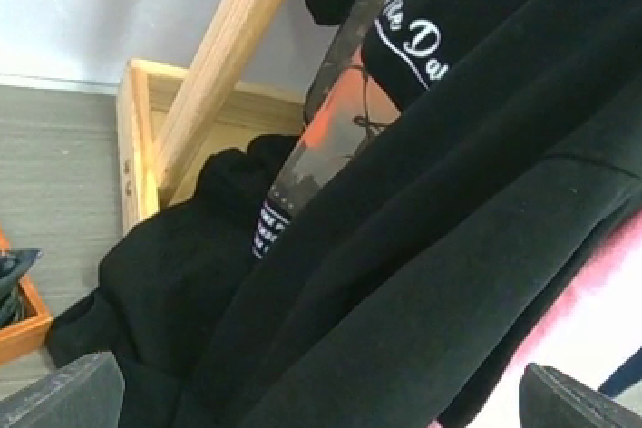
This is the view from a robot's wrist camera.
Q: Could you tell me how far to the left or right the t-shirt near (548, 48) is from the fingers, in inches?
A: Best guess: 3.2 inches right.
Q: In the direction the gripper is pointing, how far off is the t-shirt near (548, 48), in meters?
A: It's 0.151 meters.
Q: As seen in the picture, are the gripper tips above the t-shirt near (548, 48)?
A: No.
